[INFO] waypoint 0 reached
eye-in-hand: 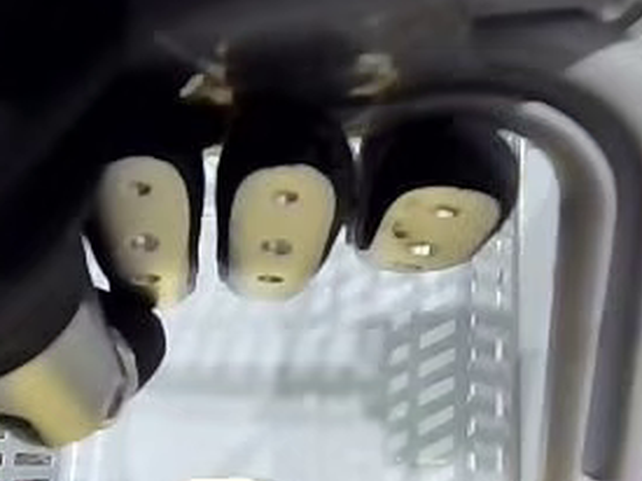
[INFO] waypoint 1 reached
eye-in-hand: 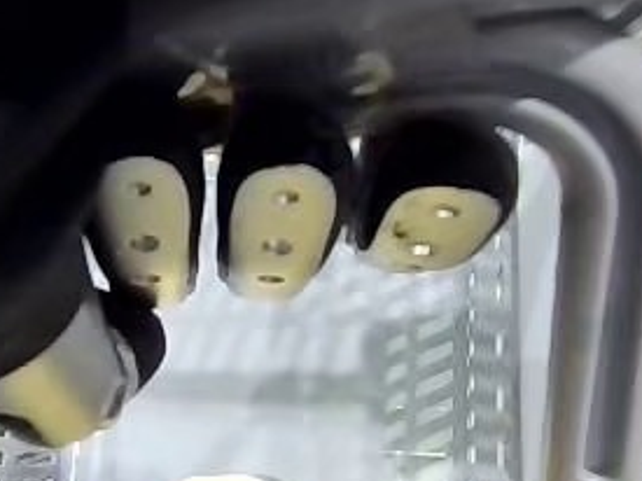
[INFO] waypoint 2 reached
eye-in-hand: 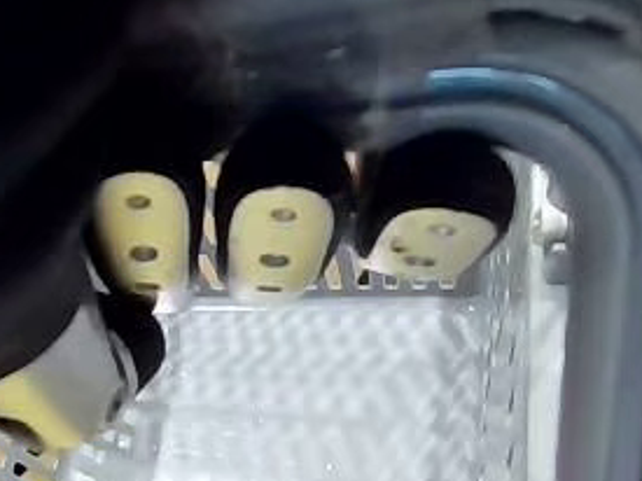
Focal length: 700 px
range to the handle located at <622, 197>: 7 centimetres
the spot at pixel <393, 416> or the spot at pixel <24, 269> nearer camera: The spot at pixel <24, 269>
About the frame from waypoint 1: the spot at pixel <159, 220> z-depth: 9 centimetres
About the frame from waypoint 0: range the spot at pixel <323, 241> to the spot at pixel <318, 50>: 3 centimetres
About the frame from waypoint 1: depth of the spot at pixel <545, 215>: 16 centimetres
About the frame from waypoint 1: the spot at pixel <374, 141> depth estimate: 9 centimetres
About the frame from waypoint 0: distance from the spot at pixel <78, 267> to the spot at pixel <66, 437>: 3 centimetres
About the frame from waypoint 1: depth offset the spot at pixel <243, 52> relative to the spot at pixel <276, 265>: -3 centimetres
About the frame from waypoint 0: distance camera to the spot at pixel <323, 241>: 9 centimetres
